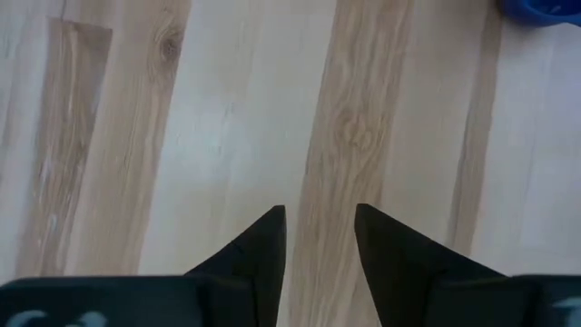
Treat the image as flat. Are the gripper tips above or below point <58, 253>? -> Above.
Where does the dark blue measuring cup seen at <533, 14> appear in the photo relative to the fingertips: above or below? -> Above.
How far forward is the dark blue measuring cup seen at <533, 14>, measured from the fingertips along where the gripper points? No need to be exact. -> 8 centimeters.
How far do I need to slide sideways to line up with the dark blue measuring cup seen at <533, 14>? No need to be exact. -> 12 centimeters right.
